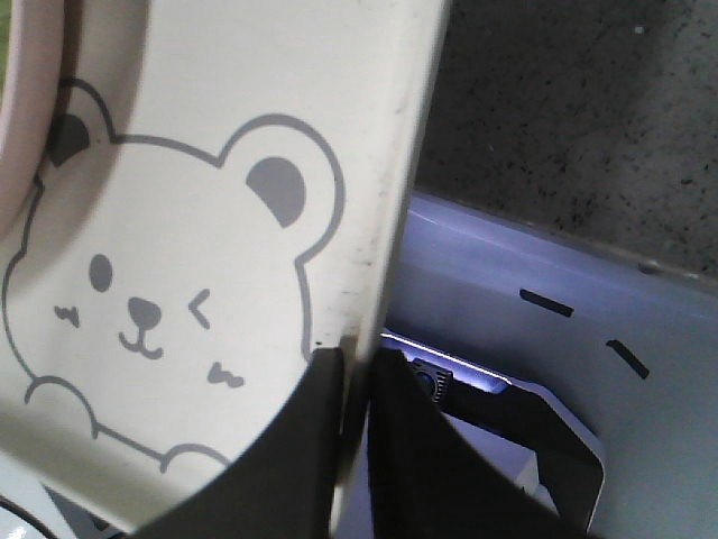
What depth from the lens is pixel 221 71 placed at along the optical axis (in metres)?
0.127

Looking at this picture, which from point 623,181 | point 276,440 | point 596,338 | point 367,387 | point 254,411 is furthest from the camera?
point 596,338

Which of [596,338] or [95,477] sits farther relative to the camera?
[596,338]

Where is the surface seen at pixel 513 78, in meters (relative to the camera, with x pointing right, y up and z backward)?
(0.061, 0.068, -0.219)

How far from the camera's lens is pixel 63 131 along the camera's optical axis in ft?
0.473

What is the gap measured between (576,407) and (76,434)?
906 millimetres

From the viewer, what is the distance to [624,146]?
20.2 centimetres

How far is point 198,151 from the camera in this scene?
131 mm

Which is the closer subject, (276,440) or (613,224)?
(276,440)

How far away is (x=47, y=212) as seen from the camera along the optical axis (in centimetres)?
14.9

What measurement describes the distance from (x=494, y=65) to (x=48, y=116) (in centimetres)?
16.1

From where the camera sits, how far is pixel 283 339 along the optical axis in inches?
5.00

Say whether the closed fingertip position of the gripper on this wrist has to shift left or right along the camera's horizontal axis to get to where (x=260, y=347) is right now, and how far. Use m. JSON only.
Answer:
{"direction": "left", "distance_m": 0.023}

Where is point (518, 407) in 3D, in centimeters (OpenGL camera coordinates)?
(25.0, -24.7, -87.2)

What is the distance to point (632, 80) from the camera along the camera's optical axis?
202 millimetres

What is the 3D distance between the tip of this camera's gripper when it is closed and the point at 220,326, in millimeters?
38

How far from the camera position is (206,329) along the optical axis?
0.134 metres

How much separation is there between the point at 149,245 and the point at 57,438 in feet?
0.211

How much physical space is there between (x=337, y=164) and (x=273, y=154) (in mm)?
16

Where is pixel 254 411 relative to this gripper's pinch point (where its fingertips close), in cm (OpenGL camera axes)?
(-2.5, -0.8, -1.2)

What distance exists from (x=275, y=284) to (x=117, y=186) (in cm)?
5.1

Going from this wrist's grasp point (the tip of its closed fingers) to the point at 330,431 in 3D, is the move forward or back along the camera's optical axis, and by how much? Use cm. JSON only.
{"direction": "back", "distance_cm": 3.8}

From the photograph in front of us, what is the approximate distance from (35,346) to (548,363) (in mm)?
890

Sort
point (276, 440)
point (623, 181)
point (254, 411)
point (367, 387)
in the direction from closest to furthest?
point (276, 440), point (367, 387), point (254, 411), point (623, 181)

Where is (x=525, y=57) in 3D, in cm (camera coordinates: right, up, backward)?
(6.5, 7.6, -21.8)

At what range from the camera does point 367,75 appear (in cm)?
11.6

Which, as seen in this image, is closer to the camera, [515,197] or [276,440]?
[276,440]
